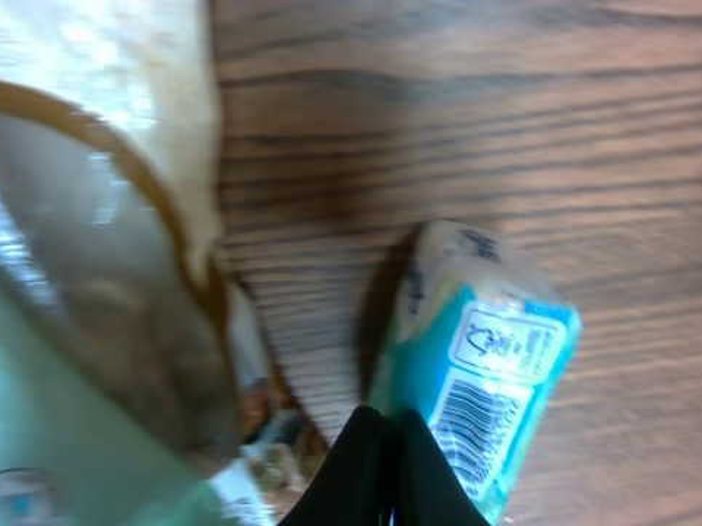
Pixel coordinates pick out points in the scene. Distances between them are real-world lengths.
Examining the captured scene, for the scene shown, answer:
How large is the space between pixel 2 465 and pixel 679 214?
161 mm

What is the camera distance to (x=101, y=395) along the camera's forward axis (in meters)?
0.094

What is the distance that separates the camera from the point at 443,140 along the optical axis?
0.400 ft

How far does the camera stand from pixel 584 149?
0.122m

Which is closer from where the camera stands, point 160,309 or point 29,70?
point 29,70

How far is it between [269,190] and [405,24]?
0.053 m

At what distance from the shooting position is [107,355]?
10.2cm

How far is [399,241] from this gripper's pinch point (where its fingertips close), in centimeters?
5.4

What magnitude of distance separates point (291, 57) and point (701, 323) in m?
0.142

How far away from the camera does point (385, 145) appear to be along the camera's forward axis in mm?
123

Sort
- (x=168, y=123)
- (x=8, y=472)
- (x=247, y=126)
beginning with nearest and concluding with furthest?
(x=8, y=472) < (x=168, y=123) < (x=247, y=126)

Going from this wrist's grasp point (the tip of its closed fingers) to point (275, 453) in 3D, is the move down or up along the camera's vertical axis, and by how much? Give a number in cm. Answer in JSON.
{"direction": "down", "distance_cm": 1.8}

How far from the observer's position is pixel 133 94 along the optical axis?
0.095m

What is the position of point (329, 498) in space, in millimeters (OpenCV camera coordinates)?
(-3, 30, 60)

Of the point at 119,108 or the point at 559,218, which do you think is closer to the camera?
the point at 119,108

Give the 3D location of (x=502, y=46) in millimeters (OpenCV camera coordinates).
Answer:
(37, -54, 114)

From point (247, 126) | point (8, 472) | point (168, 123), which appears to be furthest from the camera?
point (247, 126)

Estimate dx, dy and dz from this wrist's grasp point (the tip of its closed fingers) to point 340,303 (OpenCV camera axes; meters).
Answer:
(-0.009, -0.022, 0.042)

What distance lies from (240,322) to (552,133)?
96 mm

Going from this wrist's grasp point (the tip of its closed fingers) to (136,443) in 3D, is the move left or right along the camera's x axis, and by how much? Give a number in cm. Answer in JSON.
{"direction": "left", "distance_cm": 4.5}

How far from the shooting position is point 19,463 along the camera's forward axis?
0.249 ft

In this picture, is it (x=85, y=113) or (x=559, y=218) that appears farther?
(x=559, y=218)

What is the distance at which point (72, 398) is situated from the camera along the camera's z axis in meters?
0.085

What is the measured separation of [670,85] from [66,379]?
0.151 metres

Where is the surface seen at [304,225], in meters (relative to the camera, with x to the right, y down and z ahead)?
(-0.012, -0.010, 0.130)

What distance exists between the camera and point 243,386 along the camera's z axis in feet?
0.405

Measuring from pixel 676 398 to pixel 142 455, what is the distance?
0.510ft
